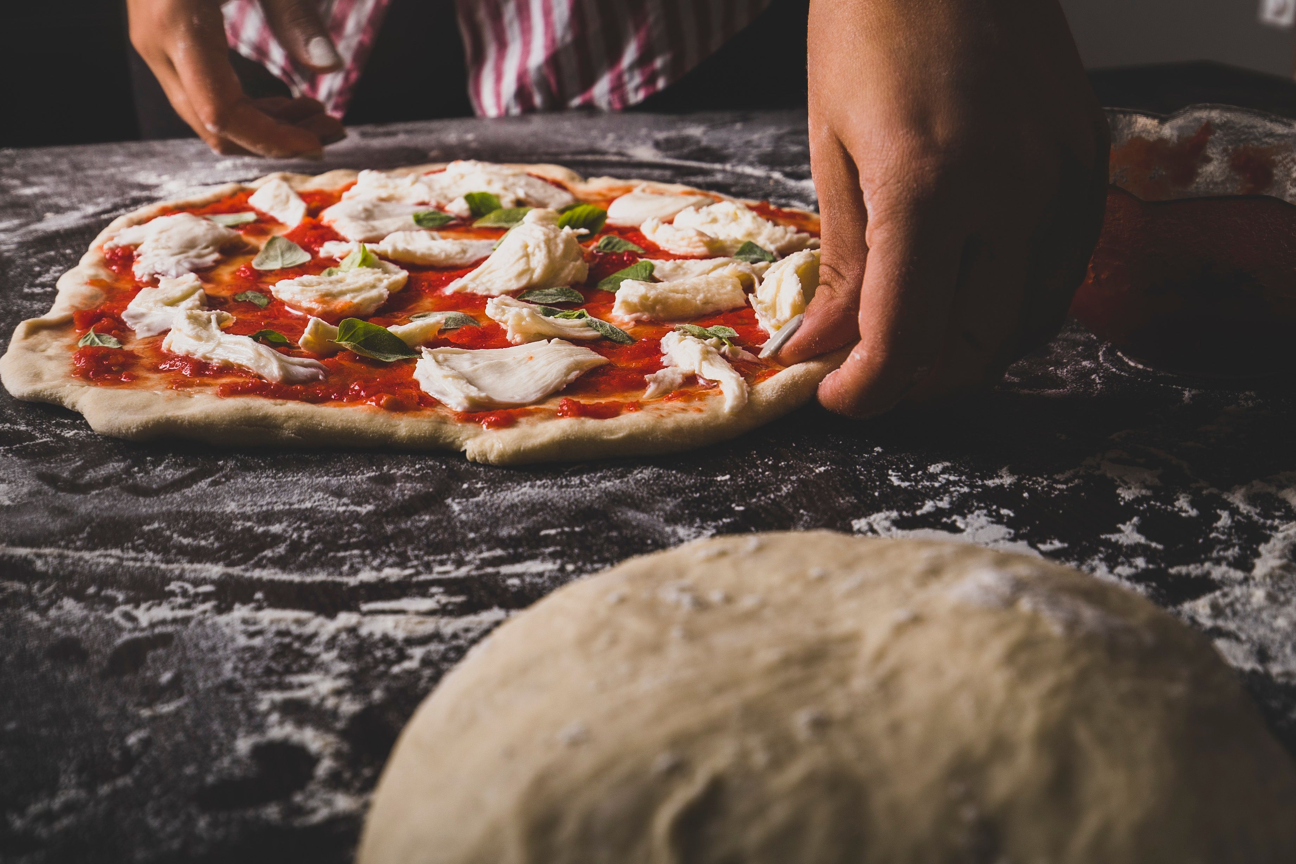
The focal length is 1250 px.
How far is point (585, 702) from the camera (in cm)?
23.4
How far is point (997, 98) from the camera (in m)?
0.310
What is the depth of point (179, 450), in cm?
35.9
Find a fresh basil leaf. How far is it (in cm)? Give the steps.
Pixel: (372, 341)
Edge pixels: (337, 328), (418, 355)
Span in pixels = √((418 - 337)² + (355 - 328)²) = 85 px
Actual span ≈ 2.7 cm
Depth = focal length · actual span / span in pixels = 1250 · 2.7 / 85 = 39.7 cm
